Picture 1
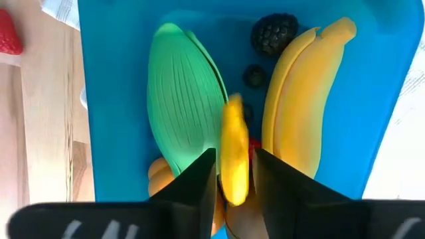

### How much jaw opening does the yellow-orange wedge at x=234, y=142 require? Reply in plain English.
0.5 in wide.

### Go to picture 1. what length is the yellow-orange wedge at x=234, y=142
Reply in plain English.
I'd say 2.2 in.

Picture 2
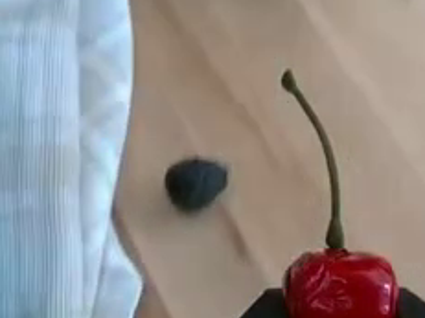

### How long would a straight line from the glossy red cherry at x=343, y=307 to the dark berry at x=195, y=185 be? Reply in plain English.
Around 6.7 in.

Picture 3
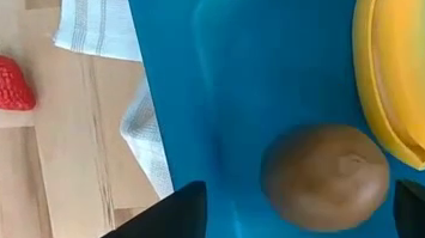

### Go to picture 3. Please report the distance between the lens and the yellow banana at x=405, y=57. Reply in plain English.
It's about 6.6 in away.

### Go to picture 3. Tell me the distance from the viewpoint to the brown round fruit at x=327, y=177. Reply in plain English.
About 5.9 in from the camera.

